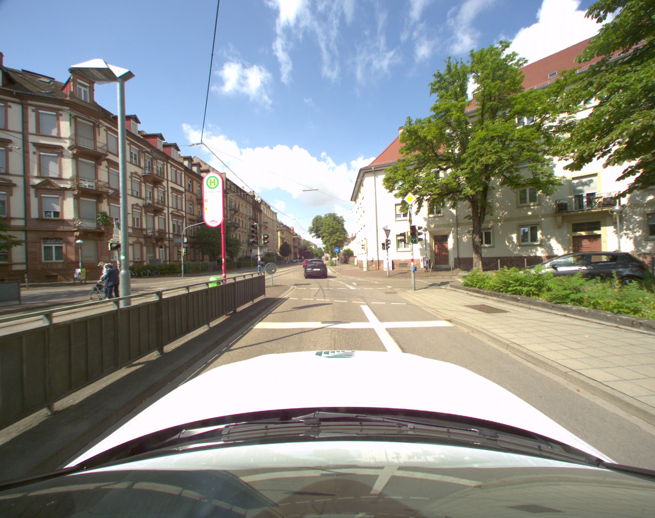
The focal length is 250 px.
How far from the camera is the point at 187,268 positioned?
31228 millimetres

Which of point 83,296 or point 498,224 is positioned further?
point 498,224

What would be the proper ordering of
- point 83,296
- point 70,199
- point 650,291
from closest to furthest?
1. point 650,291
2. point 83,296
3. point 70,199

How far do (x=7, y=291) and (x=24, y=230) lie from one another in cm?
1839

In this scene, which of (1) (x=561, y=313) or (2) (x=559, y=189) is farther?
(2) (x=559, y=189)

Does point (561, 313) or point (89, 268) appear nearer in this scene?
point (561, 313)

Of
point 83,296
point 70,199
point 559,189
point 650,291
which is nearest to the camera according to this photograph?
point 650,291

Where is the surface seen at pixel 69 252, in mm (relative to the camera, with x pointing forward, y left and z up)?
(21877, 23429, 461)

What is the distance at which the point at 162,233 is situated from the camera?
32416 mm

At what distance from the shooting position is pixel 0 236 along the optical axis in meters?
18.0

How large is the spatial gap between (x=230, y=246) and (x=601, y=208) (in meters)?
41.0

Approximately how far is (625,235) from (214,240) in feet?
136

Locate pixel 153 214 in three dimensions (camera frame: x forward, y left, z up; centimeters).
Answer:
(3084, 2247, 532)

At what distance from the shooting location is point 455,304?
7.73 metres

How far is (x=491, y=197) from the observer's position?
20.5 meters

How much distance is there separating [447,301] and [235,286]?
22.1ft

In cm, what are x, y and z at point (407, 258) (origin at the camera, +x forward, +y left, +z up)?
(2373, -731, -12)

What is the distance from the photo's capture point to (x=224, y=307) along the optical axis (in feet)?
19.4

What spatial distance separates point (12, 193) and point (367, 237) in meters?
30.9

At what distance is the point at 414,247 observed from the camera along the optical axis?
23412 millimetres

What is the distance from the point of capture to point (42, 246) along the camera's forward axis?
69.8 feet

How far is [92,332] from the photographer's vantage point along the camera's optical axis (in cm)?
267

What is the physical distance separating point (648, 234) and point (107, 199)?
4615 cm
